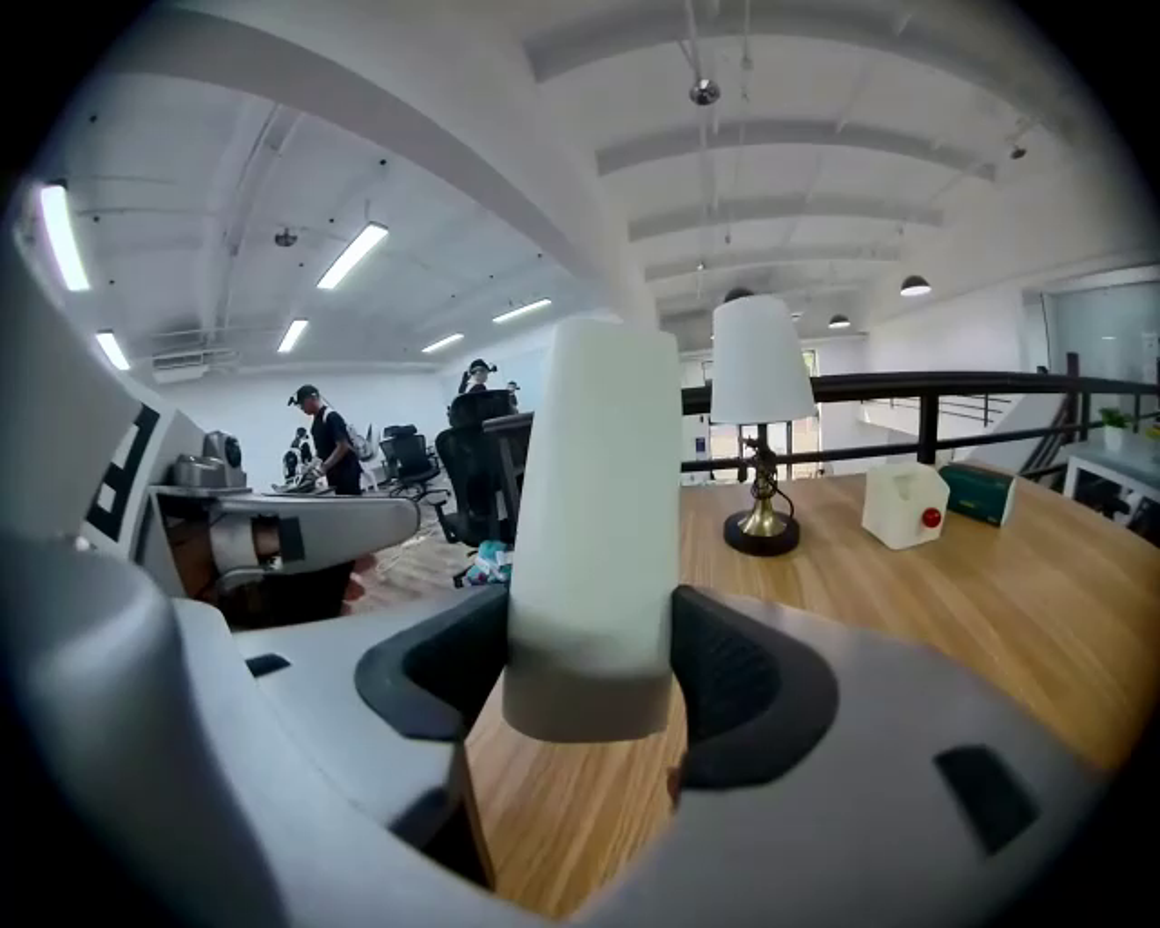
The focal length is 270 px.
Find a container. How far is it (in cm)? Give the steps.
Pixel: (593, 528)
Endpoints: (517, 526), (678, 537)
Apparent size = √((678 − 517)² + (537 − 526)²) = 161 px
True size ≈ 5.5 cm
Depth = focal length × true size ÷ apparent size = 270 × 5.5 ÷ 161 = 9.2 cm
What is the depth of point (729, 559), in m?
0.39
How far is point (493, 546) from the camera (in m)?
1.34
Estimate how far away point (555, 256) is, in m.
1.87
